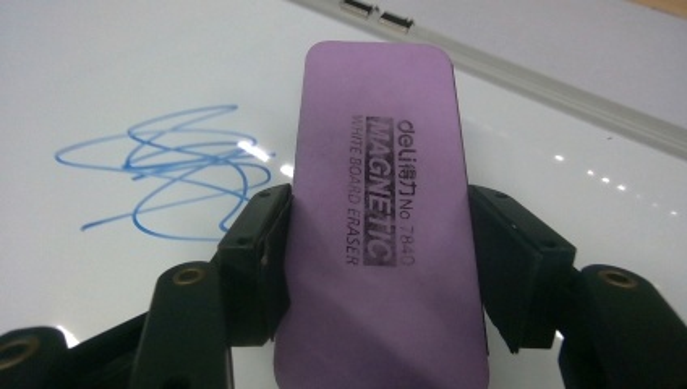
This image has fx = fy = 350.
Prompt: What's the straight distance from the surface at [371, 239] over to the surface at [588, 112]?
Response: Approximately 14.9 cm

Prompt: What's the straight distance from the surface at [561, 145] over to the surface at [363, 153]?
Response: Approximately 11.8 cm

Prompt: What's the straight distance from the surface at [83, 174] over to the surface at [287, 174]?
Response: Approximately 9.3 cm

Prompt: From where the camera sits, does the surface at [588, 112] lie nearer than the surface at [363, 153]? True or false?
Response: False

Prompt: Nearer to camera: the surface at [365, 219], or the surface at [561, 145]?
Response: The surface at [365, 219]

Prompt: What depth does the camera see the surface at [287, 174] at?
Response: Approximately 15.6 cm

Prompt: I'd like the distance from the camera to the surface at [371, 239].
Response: Approximately 8.6 cm

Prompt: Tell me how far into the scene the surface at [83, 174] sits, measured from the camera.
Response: Approximately 15.8 cm

